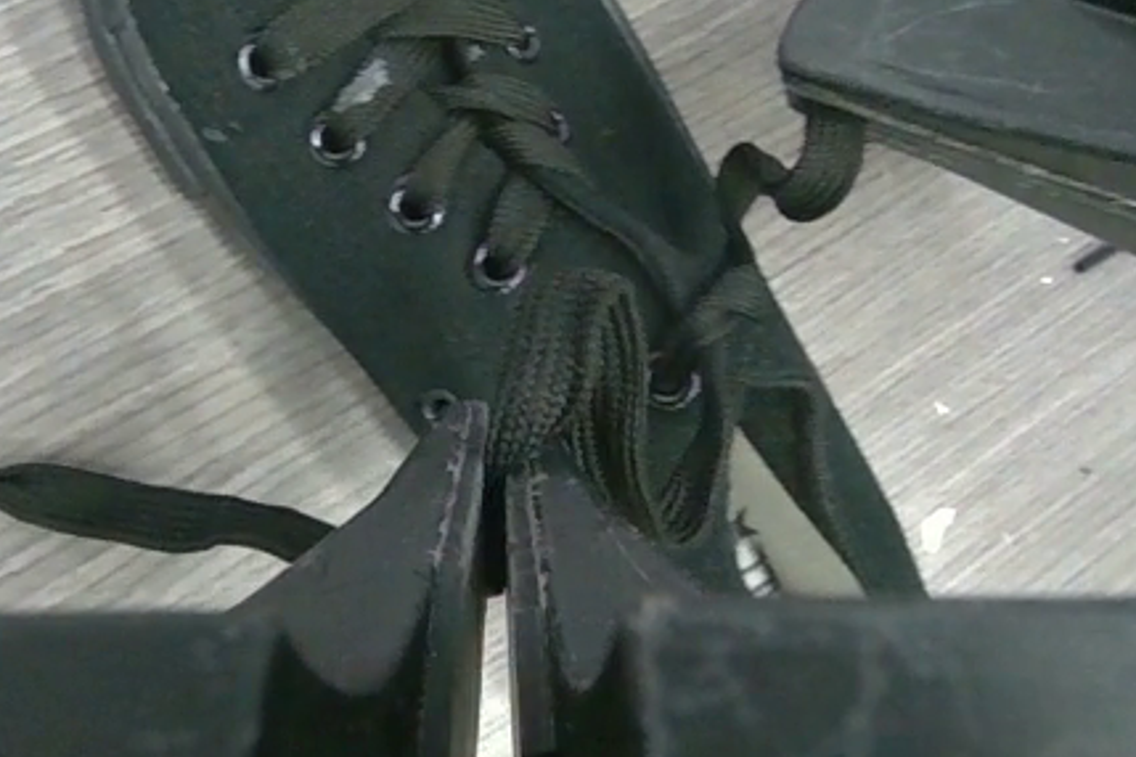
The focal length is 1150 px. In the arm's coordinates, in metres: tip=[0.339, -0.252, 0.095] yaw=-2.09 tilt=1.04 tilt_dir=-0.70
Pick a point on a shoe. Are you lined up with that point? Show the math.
Shoe: at (382, 72)
Where the gripper would land if it went straight down: (371, 444)
Error right in the image ≈ -0.009 m
Error up in the image ≈ 0.057 m
Image right, in the arm's axes = (cos(yaw), sin(yaw)) = (cos(-2.09), sin(-2.09)) = (-0.496, -0.868)
Image up, in the arm's axes = (-sin(yaw), cos(yaw)) = (0.868, -0.496)
Move = error right × image right + error up × image up = -0.009 × (-0.496, -0.868) + 0.057 × (0.868, -0.496) = (0.054, -0.020) m
Target = tip + move = (0.339, -0.252) + (0.054, -0.020) = (0.393, -0.272) m
Distance to move = √(0.054² + (-0.020)²) = 0.058 m
Lined up (within 0.02 m)? 0.058 ≥ 0.02, so no
